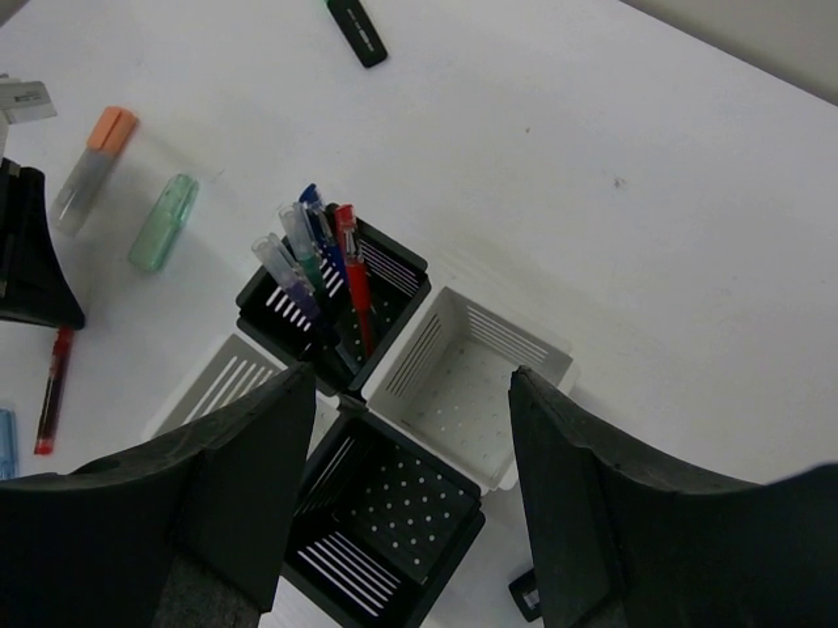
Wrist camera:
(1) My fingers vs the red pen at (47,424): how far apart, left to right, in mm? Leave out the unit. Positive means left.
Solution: +280
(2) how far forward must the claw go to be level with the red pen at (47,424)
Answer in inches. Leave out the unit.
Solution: 3.8
